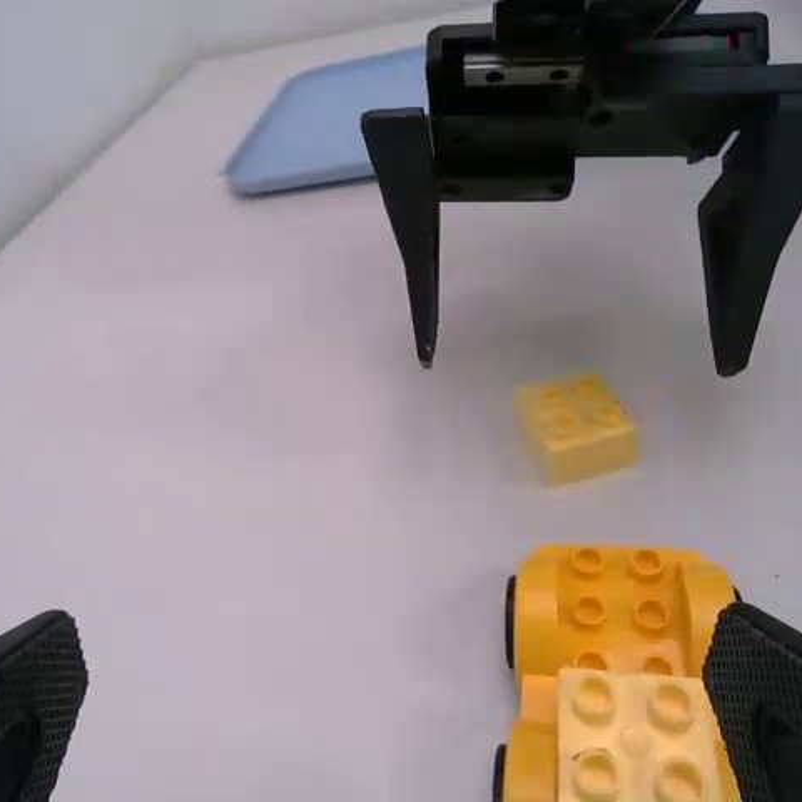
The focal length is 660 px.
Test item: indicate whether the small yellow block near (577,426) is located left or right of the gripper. right
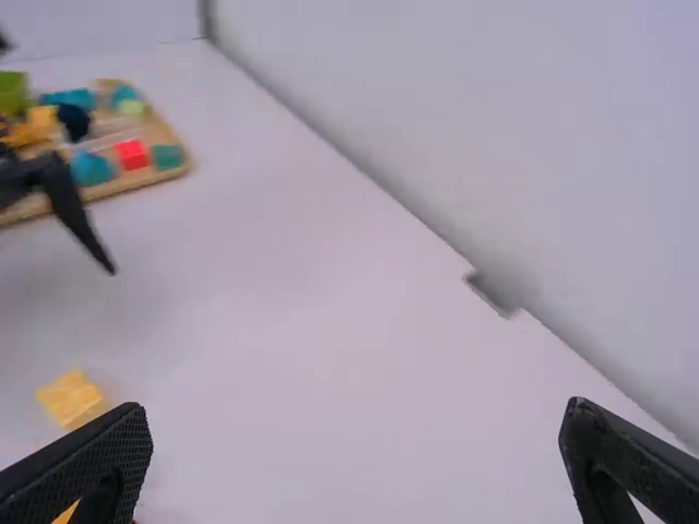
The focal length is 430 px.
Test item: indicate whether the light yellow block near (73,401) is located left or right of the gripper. left
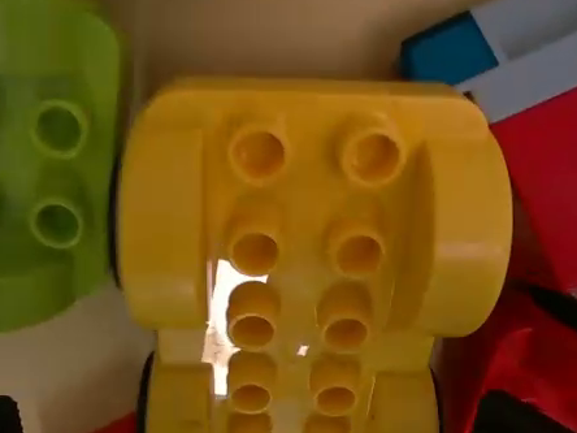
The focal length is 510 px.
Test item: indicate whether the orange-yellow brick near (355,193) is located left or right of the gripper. right
